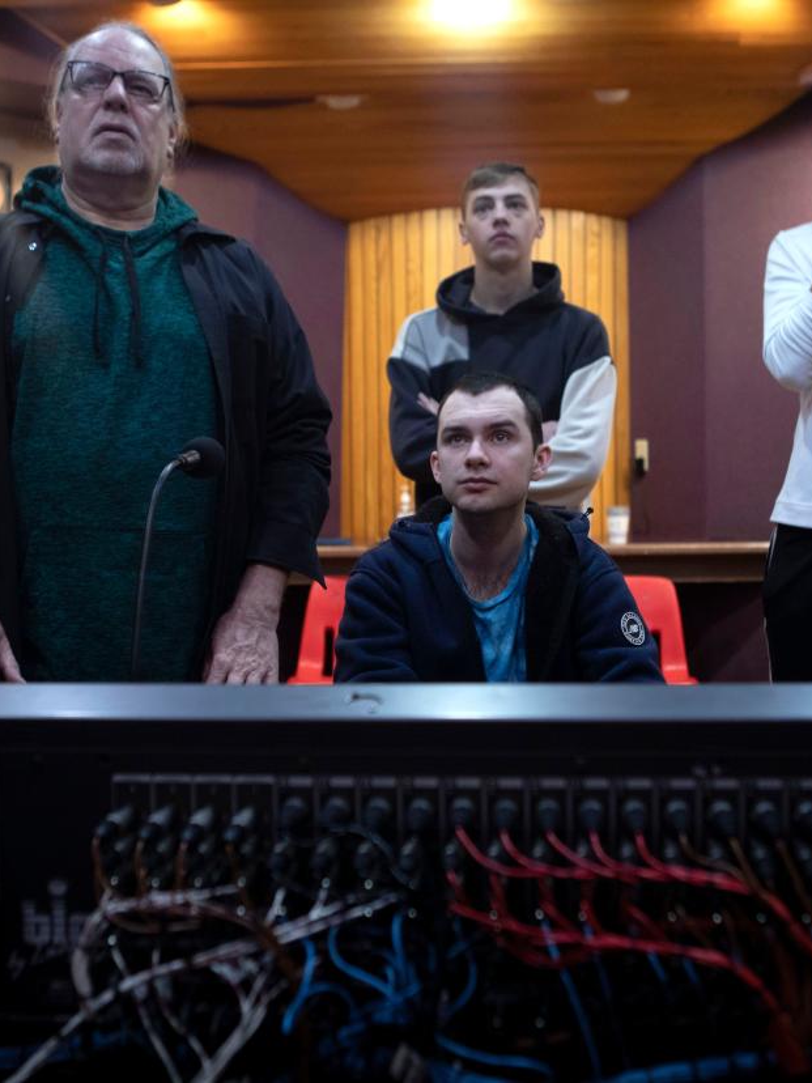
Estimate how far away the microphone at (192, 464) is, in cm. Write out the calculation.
Edge pixels: (221, 445), (131, 673)
Physical span across the line of sight ≈ 26.5 cm
Span in pixels = √((221 − 131)² + (673 − 445)²) = 245 px
Focal length ≈ 1180 px
Depth = focal length × physical span / span in pixels = 1180 × 26.5 / 245 = 127.6 cm
